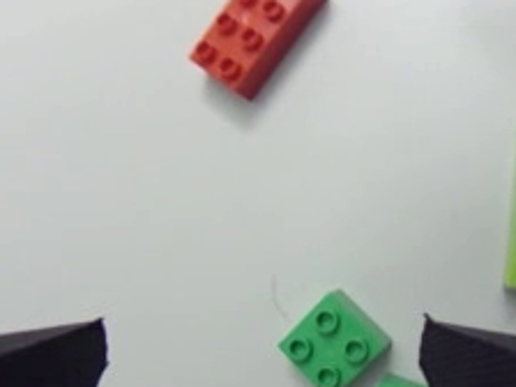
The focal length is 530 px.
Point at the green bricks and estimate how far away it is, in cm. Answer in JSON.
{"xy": [335, 335], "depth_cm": 19.7}
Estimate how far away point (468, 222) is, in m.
0.199
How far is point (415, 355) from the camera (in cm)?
20.2
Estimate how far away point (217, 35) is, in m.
0.229
